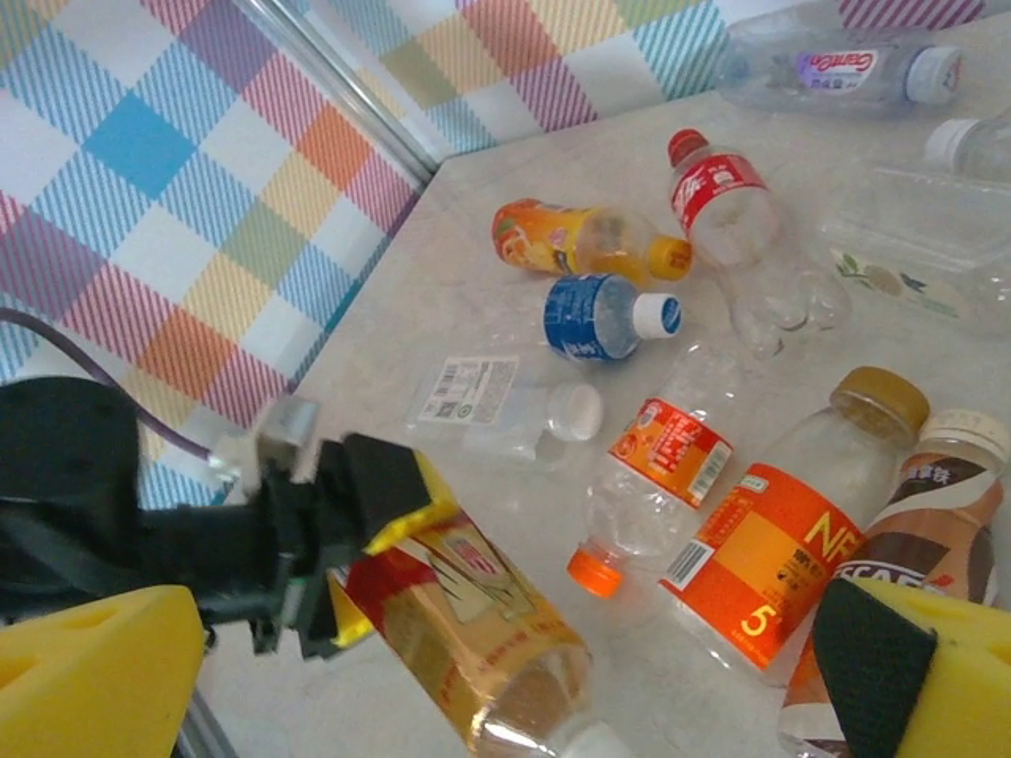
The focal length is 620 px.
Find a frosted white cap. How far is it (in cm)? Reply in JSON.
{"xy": [932, 82], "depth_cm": 38.4}
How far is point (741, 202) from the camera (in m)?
0.401
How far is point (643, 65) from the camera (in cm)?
60.6
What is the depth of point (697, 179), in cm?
42.5
